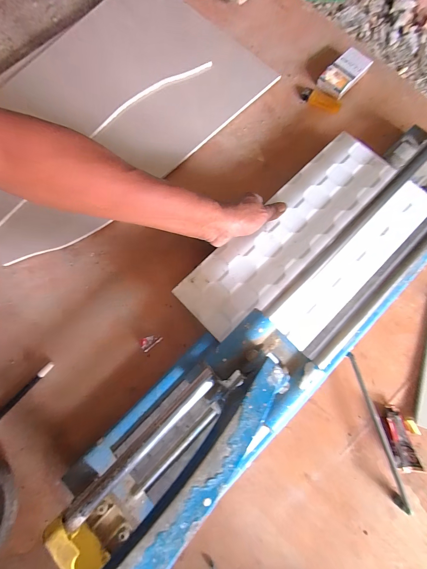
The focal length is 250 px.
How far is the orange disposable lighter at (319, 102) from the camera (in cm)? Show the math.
Endpoints: (300, 90), (339, 109)
Real span ≈ 8.1 cm
Span in the image = √((339 − 300)² + (109 − 90)²) = 43 px
Distance from the camera = focal length × real span / span in the image = 250 × 8.1 / 43 = 47.1 cm
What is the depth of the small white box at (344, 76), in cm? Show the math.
Endpoints: (362, 53), (324, 91)
Real span ≈ 10.0 cm
Span in the image = √((362 − 324)² + (91 − 53)²) = 54 px
Distance from the camera = focal length × real span / span in the image = 250 × 10.0 / 54 = 46.3 cm
